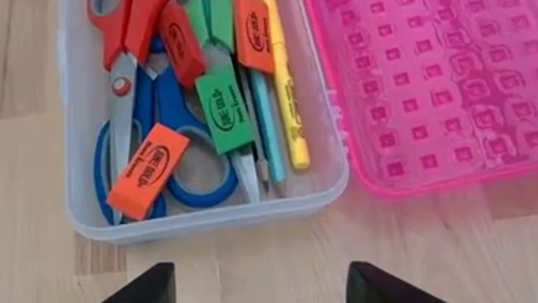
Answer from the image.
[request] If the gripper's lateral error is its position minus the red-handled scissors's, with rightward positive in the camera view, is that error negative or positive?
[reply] Positive.
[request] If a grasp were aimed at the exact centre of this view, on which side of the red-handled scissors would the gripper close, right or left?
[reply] Right.
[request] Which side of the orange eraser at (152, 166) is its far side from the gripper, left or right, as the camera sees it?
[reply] Left.
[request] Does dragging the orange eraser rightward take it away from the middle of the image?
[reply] No.
